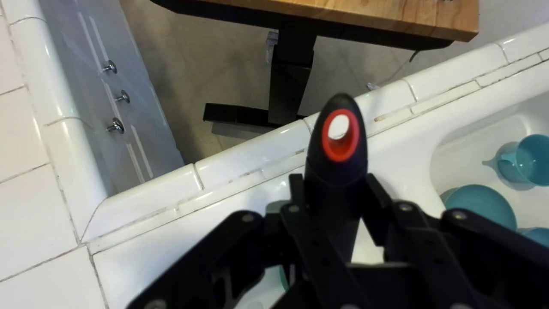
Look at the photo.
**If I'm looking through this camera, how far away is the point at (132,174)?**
about 21.4 inches

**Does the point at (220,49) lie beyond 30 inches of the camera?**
yes

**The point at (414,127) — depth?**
about 16.9 inches

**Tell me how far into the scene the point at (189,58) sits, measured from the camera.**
about 57.5 inches

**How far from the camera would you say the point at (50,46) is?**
about 17.1 inches

